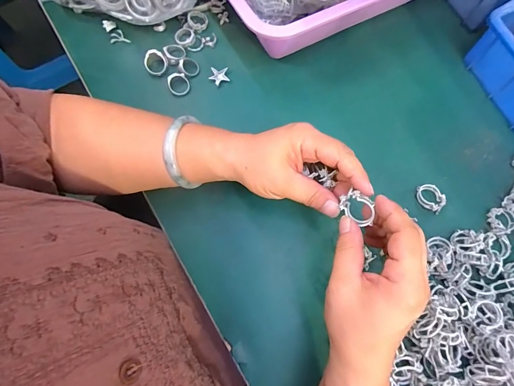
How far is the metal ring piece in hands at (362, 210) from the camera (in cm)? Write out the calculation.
Edge pixels: (358, 190), (358, 226)
Physical size ≈ 2.9 cm
Size in pixels = 226 − 190 = 36 px
Focal length ≈ 310 px
Distance = focal length × physical size / size in pixels = 310 × 2.9 / 36 = 25.0 cm
